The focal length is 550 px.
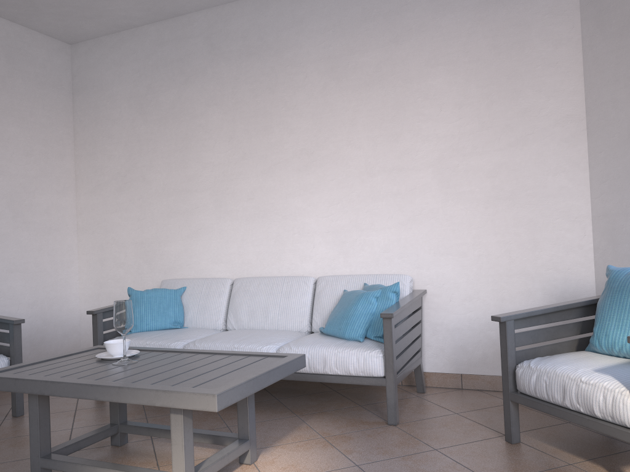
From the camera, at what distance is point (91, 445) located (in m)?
2.77

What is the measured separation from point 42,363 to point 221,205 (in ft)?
6.53

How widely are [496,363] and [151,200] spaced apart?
2971 mm

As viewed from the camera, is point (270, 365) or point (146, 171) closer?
point (270, 365)

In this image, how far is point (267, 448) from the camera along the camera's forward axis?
2620mm

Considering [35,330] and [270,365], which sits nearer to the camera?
[270,365]

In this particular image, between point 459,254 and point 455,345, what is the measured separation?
589 mm

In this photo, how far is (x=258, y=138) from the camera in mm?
4151

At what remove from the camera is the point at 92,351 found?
283cm

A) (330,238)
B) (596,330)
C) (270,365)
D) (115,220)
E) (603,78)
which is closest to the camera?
(270,365)

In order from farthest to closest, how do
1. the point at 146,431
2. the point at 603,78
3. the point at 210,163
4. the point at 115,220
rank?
the point at 115,220
the point at 210,163
the point at 603,78
the point at 146,431

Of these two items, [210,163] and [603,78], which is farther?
[210,163]

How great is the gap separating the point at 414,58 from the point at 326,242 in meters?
1.39

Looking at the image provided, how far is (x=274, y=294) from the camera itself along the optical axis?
381cm

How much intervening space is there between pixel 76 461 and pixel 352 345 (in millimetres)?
1466

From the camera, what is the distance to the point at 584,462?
2.30 meters

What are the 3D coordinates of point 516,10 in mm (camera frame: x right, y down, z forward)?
(1256, -1405, 3400)

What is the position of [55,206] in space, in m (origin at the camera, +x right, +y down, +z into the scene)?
(-2.24, -0.26, 4.72)

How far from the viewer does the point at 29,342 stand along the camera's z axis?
442cm

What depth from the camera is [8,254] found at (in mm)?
4301

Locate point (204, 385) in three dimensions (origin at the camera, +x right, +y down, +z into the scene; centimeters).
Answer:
(-41, 55, 201)

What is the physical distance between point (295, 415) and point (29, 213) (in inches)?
113

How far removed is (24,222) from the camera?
14.6 ft
